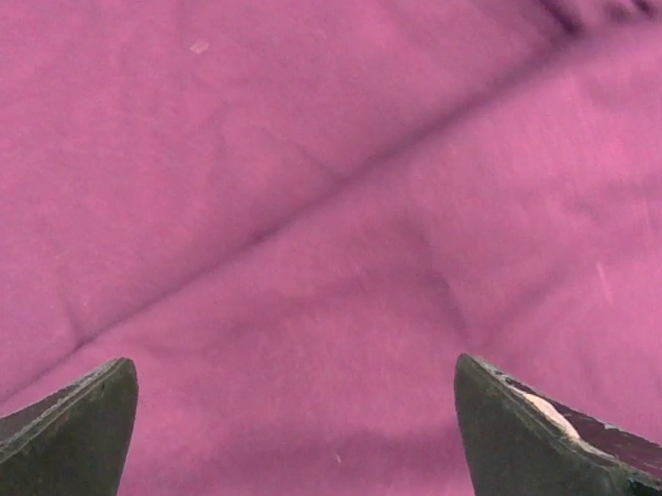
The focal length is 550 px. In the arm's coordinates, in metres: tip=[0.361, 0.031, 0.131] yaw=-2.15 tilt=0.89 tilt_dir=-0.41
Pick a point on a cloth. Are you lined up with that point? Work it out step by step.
Cloth: pixel (278, 194)
Where the gripper would land if lowered vertically: (342, 339)
Offset right in the image ~ -0.032 m
Offset up in the image ~ 0.070 m
Image right, in the arm's axes = (cos(yaw), sin(yaw)) = (cos(-2.15), sin(-2.15)) = (-0.547, -0.837)
Image up, in the arm's axes = (-sin(yaw), cos(yaw)) = (0.837, -0.547)
Move = offset right * image right + offset up * image up = -0.032 * (-0.547, -0.837) + 0.070 * (0.837, -0.547) = (0.076, -0.012) m
New position = tip + move = (0.361, 0.031) + (0.076, -0.012) = (0.437, 0.019) m
Distance to move = sqrt(0.076**2 + (-0.012)**2) = 0.077 m
Lined up (within 0.02 m)? 0.077 >= 0.02, so no
